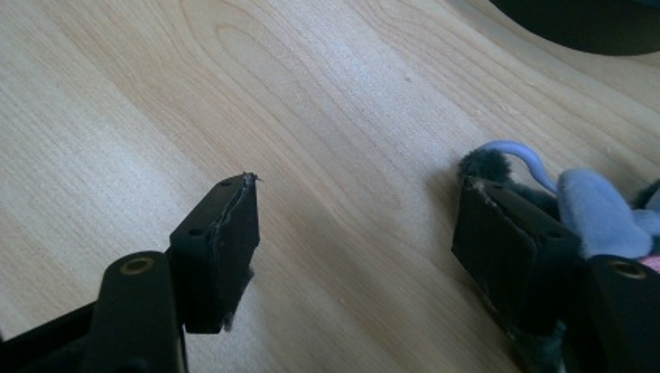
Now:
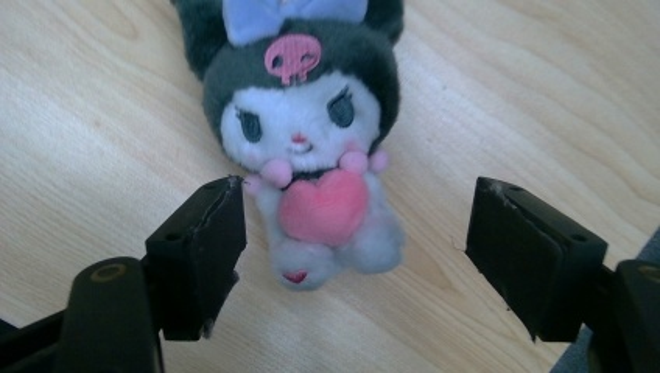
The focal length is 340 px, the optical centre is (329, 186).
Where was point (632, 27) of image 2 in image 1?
out of view
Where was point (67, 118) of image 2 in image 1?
[311, 290]
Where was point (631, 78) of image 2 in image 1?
out of view
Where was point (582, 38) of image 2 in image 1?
out of view
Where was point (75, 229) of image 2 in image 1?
out of view
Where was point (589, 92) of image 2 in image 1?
out of view
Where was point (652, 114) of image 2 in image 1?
out of view
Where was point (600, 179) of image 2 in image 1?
out of view
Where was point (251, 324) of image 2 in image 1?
out of view
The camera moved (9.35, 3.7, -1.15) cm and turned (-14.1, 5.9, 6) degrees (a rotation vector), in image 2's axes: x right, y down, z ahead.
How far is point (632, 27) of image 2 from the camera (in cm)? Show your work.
Match in image 1: out of view, so can't triangulate
Estimated depth ≈ 17.7 cm
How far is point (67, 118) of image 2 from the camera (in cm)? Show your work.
Match in image 1: (311, 290)
Lens distortion: small
Without the rotation = (311, 290) rotated by (14.1, -5.9, -6) degrees = (283, 207)
Parallax in x = 283 − 67 = 216 px
Pixels from centre = 283 − 329 = -46 px
Depth = (focal length × move right − pixels from centre × move ahead) / parallax = (340 × 9.35 − (-46) × (-1.15)) / 216 = (3179 − 52.9) / 216 = 3126.1 / 216 = 14.5 cm
